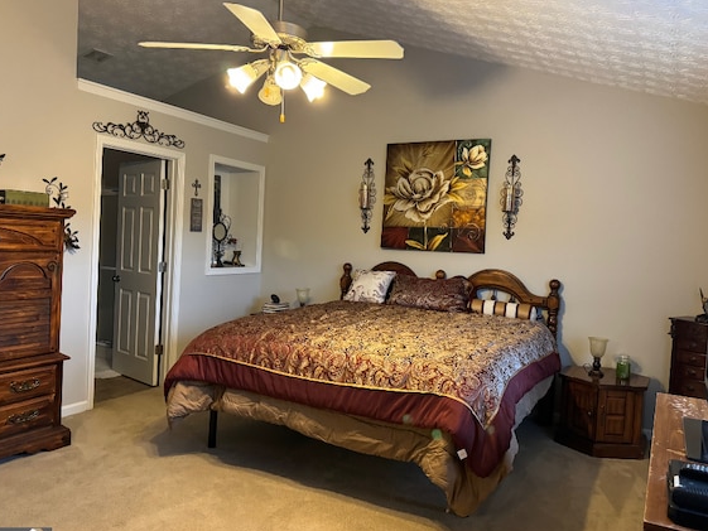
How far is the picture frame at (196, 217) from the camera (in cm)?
489.5
